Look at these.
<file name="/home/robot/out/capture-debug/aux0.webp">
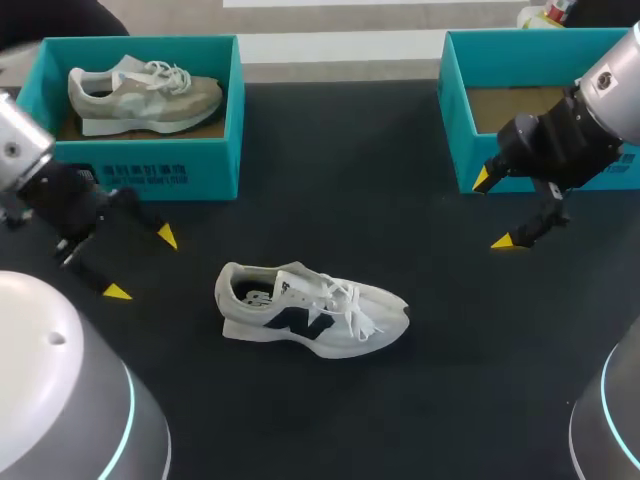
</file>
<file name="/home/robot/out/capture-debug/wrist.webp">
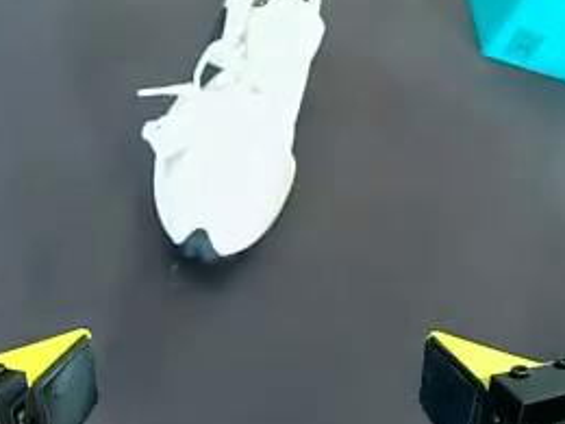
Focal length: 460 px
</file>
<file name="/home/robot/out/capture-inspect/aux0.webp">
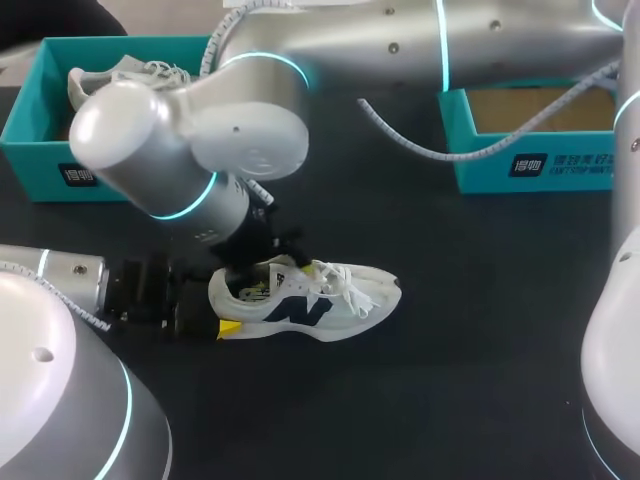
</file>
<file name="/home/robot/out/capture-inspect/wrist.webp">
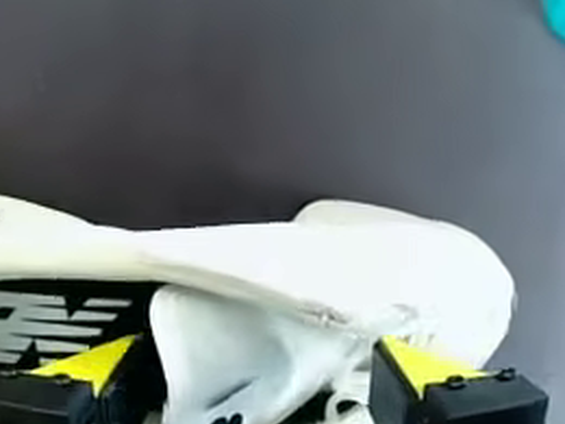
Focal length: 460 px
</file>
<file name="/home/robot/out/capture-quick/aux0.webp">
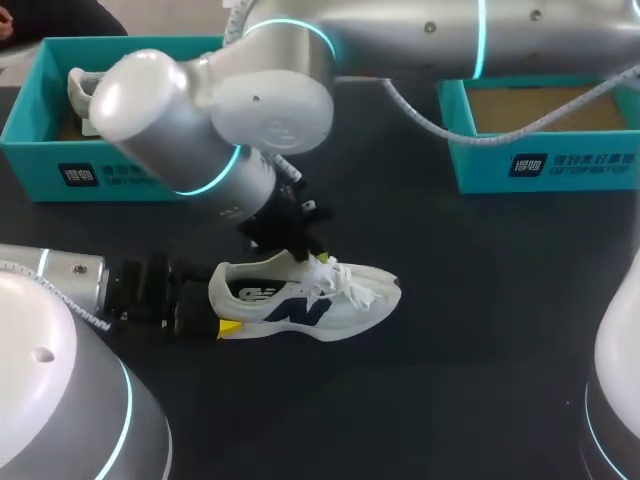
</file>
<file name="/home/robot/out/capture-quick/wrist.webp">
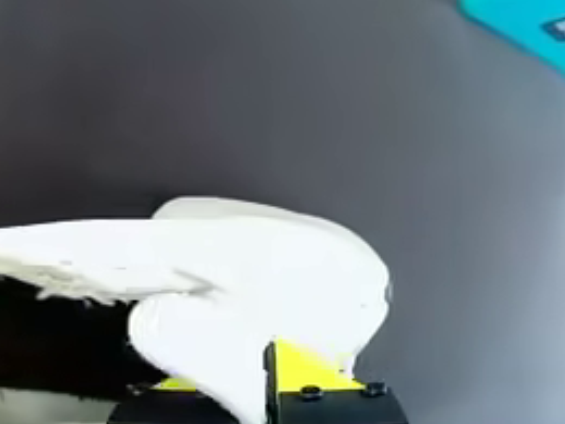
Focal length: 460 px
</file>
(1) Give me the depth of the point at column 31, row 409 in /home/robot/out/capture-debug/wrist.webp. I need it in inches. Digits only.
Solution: 2.9
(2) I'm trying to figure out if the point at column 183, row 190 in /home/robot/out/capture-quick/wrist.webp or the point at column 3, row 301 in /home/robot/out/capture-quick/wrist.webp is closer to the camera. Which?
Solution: point at column 3, row 301 in /home/robot/out/capture-quick/wrist.webp
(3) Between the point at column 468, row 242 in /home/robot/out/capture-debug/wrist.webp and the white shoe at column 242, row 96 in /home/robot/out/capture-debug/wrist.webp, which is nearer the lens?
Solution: white shoe at column 242, row 96 in /home/robot/out/capture-debug/wrist.webp
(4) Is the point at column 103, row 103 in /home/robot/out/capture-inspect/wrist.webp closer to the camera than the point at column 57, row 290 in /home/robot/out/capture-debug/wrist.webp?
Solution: yes
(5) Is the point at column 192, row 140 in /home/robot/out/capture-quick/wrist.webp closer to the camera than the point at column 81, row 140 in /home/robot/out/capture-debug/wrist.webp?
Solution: yes
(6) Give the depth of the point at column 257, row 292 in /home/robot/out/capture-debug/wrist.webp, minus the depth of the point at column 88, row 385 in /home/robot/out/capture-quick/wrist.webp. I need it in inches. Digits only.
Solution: 7.0
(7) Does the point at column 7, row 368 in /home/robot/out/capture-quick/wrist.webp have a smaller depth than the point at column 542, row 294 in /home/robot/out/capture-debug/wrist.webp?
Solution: yes
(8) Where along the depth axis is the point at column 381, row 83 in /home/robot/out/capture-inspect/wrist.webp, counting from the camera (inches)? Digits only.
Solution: 9.6
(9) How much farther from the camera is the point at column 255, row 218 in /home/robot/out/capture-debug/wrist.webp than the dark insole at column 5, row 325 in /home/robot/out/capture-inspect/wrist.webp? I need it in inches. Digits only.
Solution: 7.4
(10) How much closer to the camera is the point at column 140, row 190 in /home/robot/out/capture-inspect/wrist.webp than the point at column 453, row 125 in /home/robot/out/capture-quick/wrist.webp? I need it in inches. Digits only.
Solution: 6.3
